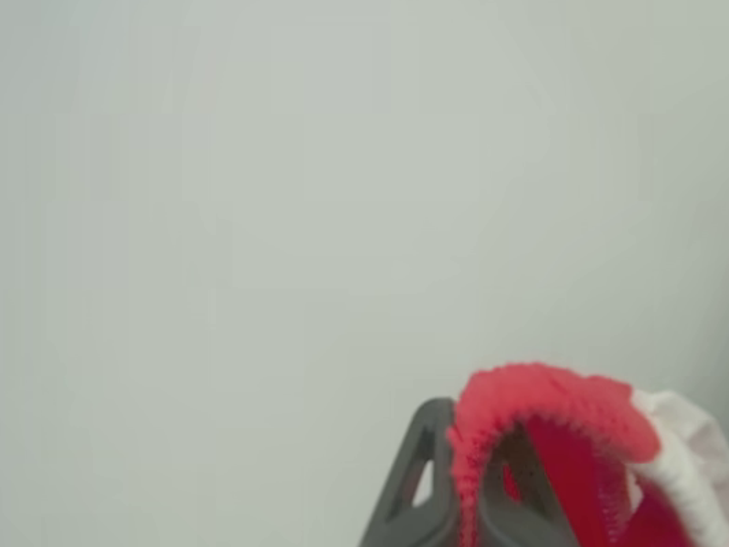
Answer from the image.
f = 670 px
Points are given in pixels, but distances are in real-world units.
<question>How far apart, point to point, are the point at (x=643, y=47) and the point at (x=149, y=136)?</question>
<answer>about 29.0 cm</answer>
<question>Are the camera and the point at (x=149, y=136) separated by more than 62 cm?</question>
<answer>nope</answer>
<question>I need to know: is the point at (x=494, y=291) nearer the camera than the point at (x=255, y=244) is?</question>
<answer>nope</answer>
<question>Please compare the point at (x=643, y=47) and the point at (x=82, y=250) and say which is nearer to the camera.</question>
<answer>the point at (x=82, y=250)</answer>
